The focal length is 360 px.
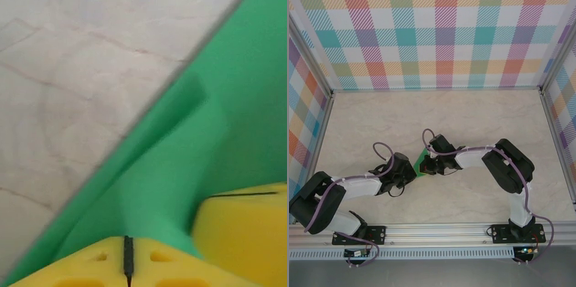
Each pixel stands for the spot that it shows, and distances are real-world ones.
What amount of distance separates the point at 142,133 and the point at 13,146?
0.034 meters

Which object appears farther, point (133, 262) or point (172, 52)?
point (172, 52)

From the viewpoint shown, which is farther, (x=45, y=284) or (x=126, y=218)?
(x=126, y=218)

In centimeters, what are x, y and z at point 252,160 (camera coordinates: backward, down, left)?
(-12.4, 0.6, -3.7)

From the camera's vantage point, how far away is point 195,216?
0.112 m

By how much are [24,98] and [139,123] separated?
0.031 metres

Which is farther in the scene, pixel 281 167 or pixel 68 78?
pixel 281 167

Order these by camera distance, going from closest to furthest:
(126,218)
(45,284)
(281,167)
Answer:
(45,284), (126,218), (281,167)

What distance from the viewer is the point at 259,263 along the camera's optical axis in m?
0.092

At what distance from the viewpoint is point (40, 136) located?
0.260 feet

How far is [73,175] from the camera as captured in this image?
8.6 cm

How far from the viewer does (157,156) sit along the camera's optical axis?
0.320ft

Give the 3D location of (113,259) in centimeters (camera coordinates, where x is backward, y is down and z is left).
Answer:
(-7.9, 2.5, 0.7)

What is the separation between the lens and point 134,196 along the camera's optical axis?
94 mm

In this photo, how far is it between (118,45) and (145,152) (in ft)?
0.093

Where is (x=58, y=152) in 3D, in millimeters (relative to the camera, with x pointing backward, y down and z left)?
(-83, 2, 20)

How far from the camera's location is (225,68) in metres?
0.110

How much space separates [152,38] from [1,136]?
0.046m

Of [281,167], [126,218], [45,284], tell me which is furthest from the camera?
[281,167]

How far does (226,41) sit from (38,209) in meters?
0.073

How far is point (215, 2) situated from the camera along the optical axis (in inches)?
4.09

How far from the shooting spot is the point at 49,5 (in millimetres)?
75
